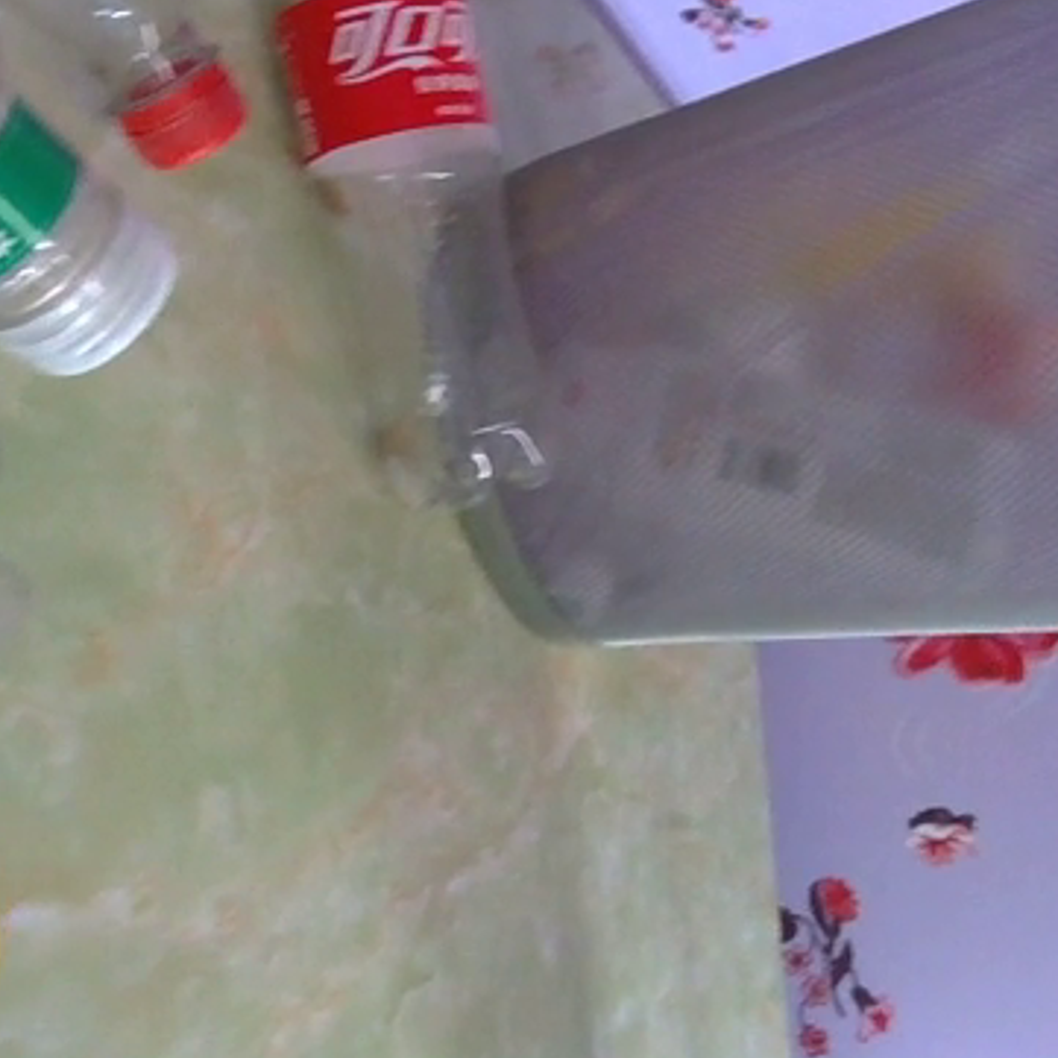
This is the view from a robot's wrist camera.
How wide must the gripper open to fit around the red cap near (177, 118)? (Unit: m)
Answer:
0.019m.
